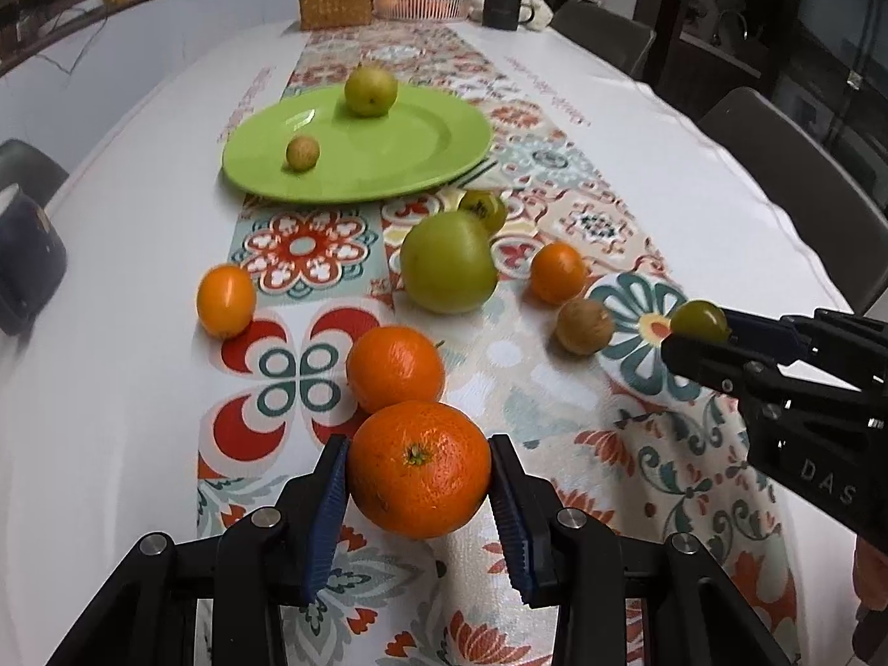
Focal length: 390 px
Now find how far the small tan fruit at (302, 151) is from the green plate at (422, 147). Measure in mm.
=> 97
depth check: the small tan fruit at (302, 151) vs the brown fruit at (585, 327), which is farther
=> small tan fruit
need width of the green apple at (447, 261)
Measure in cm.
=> 4.3
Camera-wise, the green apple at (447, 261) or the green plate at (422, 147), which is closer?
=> green apple
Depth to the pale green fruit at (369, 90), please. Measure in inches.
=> 11.5
